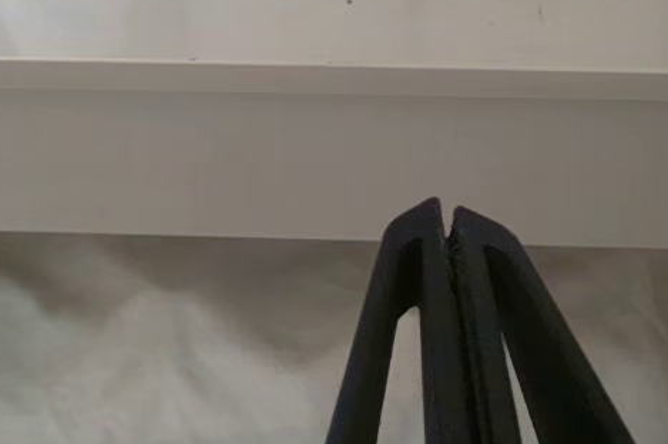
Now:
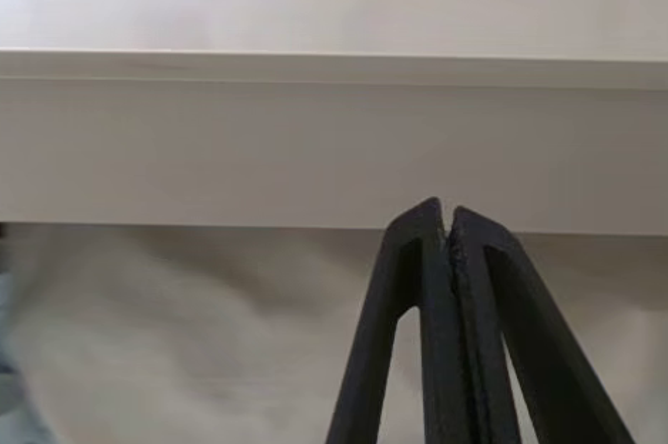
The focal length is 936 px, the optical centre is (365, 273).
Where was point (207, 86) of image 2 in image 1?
out of view
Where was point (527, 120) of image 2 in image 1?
[164, 126]
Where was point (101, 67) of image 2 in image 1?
out of view
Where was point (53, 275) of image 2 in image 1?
out of view
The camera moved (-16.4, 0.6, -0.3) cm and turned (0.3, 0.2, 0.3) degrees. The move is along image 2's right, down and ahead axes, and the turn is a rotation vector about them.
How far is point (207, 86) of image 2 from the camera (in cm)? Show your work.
Match in image 1: out of view, so can't triangulate
Depth by eye ≈ 41.7 cm
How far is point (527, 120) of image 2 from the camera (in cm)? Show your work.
Match in image 1: (164, 126)
Lens distortion: small
Without the rotation = (164, 126) rotated by (-0.3, -0.2, -0.3) degrees = (160, 132)
Parallax in x = 160 - 527 = -367 px
Pixels from centre = 160 - 365 = -205 px
Depth = (focal length · move right - pixels from centre · move ahead) / parallax = (936 · (-16.4) - (-205) · (-0.3)) / (-367) = (-15350.4 - 61.5) / (-367) = -15411.9 / (-367) = 42.0 cm
